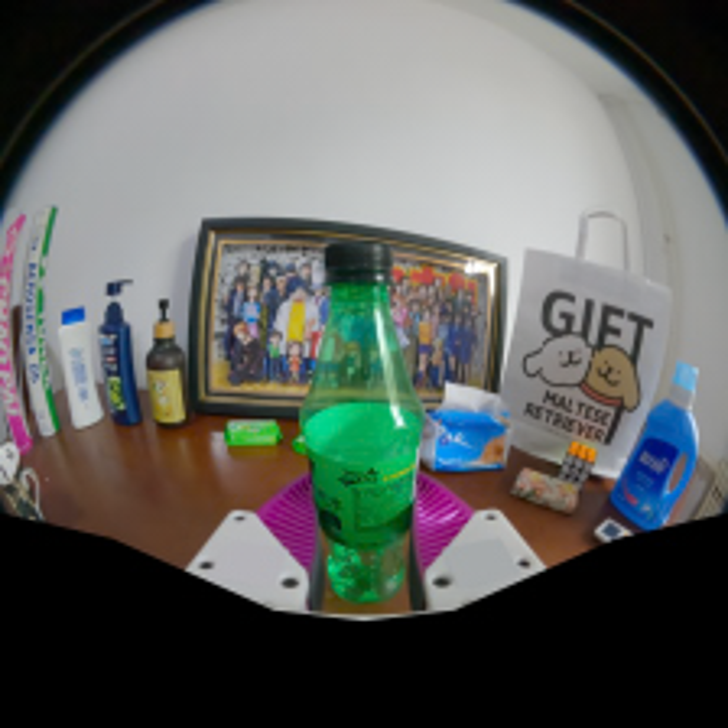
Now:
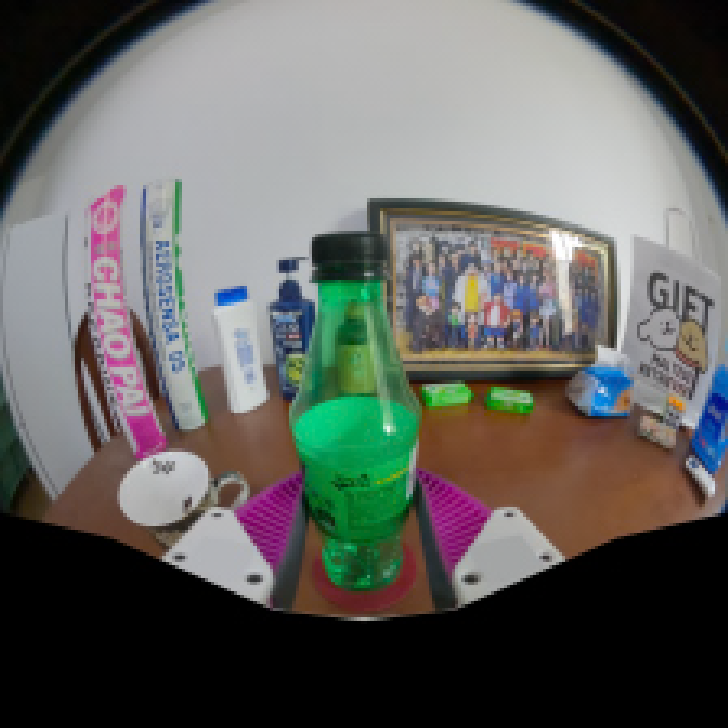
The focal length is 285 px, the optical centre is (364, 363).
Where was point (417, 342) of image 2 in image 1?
[235, 374]
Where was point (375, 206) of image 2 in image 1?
[206, 226]
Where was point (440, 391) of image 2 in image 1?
[241, 429]
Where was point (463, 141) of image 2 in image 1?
[327, 153]
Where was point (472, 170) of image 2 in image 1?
[329, 184]
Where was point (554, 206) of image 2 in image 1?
[428, 222]
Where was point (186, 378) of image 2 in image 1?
[40, 389]
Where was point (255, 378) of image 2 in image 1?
[88, 396]
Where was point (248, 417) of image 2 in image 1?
[86, 433]
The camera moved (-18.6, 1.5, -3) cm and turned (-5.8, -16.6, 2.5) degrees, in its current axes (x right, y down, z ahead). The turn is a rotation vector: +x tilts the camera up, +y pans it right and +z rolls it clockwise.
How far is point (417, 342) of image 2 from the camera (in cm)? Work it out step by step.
In image 1: (235, 374)
Lens distortion: too large to triangulate
Estimated depth ≈ 53.8 cm
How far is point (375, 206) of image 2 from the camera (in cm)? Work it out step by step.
In image 1: (206, 226)
Lens distortion: too large to triangulate
Estimated depth ≈ 47.0 cm
